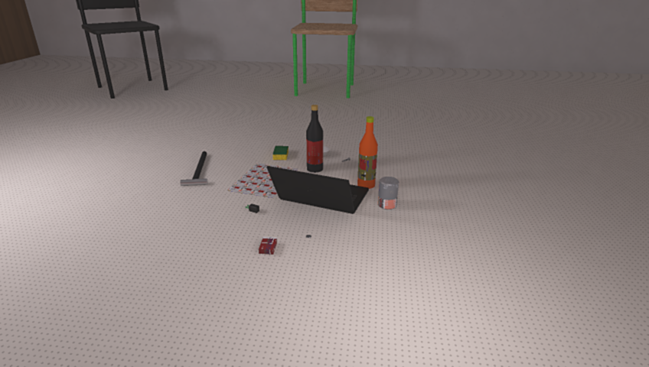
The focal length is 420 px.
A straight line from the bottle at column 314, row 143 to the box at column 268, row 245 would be 0.63 m long.
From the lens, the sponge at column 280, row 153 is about 2.02 m away.
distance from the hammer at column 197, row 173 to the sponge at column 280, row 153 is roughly 0.40 m
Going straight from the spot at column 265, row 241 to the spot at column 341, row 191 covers 0.32 m.
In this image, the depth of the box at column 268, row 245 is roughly 1.37 m.
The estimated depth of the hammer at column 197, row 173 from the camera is 1.83 m.
